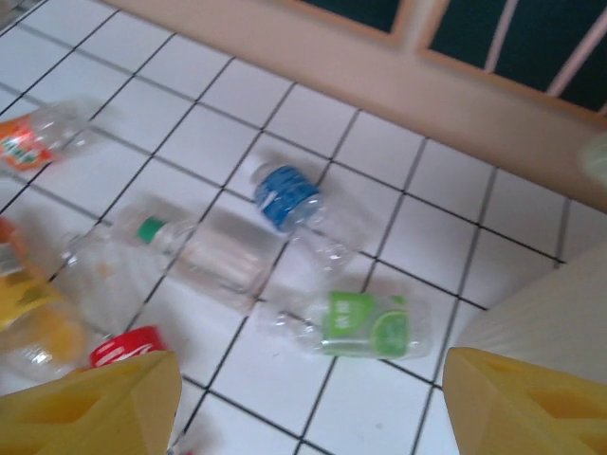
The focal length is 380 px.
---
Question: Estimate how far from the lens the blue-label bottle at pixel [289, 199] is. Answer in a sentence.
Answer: The range from the camera to the blue-label bottle at pixel [289, 199] is 38.0cm.

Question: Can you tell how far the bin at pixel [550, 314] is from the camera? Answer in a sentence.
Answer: The z-distance from the camera to the bin at pixel [550, 314] is 24.3cm.

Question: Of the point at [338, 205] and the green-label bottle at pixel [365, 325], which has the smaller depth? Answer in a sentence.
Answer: Of the point at [338, 205] and the green-label bottle at pixel [365, 325], the one in front from the camera's view is the green-label bottle at pixel [365, 325].

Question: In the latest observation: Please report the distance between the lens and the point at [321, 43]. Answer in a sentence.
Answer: Relative to the camera, the point at [321, 43] sits at a depth of 46.8cm.

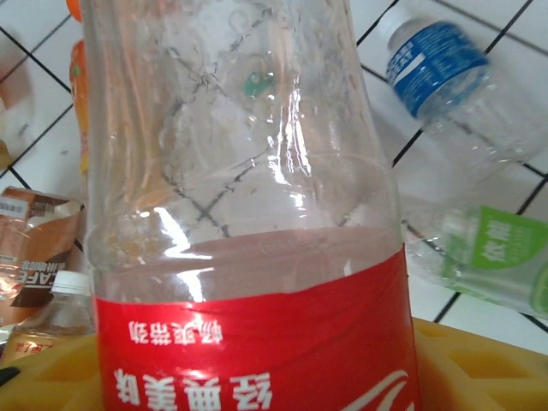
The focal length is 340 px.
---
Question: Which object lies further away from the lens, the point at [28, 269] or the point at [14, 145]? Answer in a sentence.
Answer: Comparing the point at [28, 269] with the point at [14, 145], the object at greater depth is the point at [14, 145].

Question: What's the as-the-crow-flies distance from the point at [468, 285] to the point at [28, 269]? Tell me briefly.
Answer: The point at [468, 285] and the point at [28, 269] are 31.9cm apart.

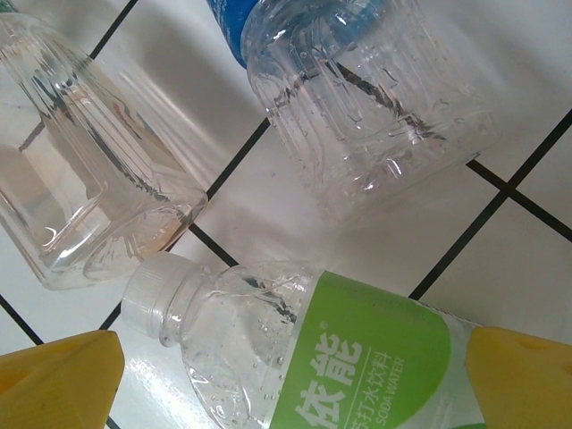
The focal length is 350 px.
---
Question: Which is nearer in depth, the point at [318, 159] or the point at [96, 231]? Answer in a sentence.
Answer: In this photo, of the point at [318, 159] and the point at [96, 231], the one closer to the camera is the point at [96, 231].

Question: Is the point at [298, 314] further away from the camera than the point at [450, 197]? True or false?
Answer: false

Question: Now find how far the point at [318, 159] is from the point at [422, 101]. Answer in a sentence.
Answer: In the real scene, the point at [422, 101] and the point at [318, 159] are separated by 5.1cm, point to point.

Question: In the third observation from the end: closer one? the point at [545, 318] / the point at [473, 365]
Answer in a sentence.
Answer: Weighing the point at [545, 318] against the point at [473, 365] for camera distance, the nearer is the point at [473, 365].

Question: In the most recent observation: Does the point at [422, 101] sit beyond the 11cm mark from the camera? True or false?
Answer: true

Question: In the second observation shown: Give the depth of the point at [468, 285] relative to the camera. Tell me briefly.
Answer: The point at [468, 285] sits 21.1cm from the camera.

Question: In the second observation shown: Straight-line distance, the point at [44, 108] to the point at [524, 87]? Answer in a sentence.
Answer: Going straight from the point at [44, 108] to the point at [524, 87] covers 47.1cm.

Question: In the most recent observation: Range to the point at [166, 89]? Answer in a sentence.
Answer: Along the camera's viewing axis, the point at [166, 89] is 17.5cm out.

